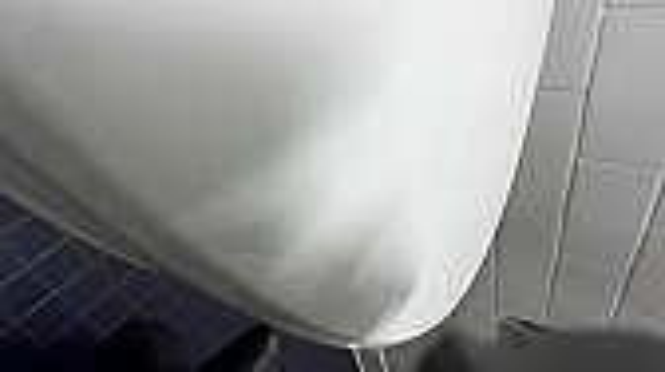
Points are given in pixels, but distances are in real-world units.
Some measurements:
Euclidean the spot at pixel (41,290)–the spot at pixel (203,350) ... 12.1 inches
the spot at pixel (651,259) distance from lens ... 15.9 inches
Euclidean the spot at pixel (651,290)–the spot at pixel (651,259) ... 2.1 inches
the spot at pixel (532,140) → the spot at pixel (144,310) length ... 23.6 inches
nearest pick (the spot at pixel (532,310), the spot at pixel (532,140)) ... the spot at pixel (532,140)
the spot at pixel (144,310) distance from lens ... 22.0 inches
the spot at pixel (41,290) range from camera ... 17.6 inches
